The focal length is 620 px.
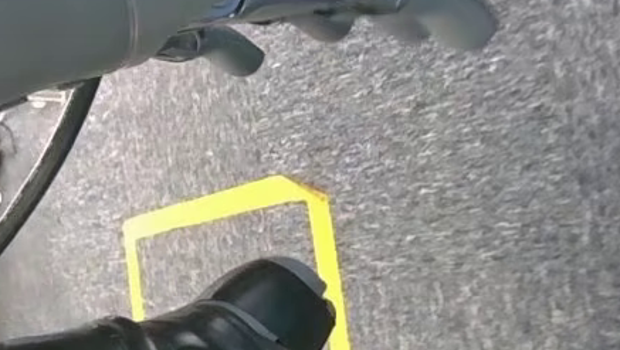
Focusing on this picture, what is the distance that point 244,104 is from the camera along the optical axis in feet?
1.584

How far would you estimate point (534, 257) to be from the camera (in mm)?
330

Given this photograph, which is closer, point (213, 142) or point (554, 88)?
point (554, 88)

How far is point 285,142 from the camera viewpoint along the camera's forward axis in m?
0.455

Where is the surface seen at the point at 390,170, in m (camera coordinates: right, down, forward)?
(0.052, -0.003, 0.392)

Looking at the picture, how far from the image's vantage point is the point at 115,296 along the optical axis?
2.159ft

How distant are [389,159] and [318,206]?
7.2cm

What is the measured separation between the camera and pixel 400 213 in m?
0.389

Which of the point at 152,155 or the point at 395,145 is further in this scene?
the point at 152,155

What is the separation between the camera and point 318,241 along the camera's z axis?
0.441 metres

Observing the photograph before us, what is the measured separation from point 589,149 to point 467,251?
92mm

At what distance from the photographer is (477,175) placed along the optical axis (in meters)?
0.349

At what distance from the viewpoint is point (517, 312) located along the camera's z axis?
0.340m

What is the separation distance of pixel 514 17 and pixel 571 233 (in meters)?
0.117

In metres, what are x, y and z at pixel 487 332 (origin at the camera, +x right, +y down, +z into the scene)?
(0.103, 0.092, 0.354)

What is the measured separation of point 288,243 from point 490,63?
204 mm

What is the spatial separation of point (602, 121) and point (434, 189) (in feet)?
0.345

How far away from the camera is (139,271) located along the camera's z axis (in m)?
0.615

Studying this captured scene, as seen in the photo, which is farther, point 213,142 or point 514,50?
point 213,142

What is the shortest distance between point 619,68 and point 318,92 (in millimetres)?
198

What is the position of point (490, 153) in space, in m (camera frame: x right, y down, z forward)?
(0.101, -0.012, 0.342)
